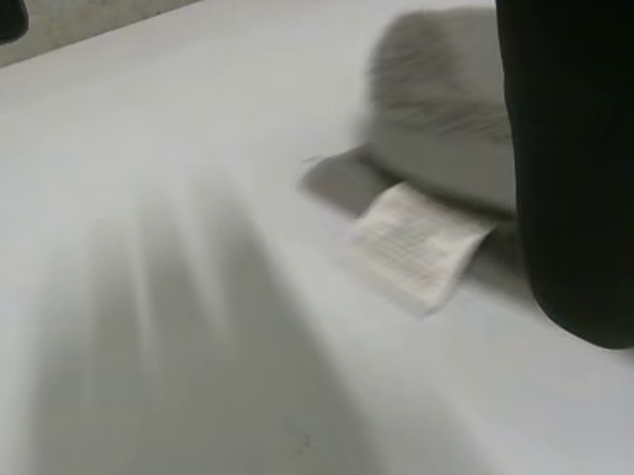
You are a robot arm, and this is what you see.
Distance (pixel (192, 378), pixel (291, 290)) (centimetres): 4.5
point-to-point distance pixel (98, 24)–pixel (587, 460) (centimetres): 61.6
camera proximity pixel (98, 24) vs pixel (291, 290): pixel (291, 290)
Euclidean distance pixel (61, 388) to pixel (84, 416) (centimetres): 2.0
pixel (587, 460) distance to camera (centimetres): 15.6
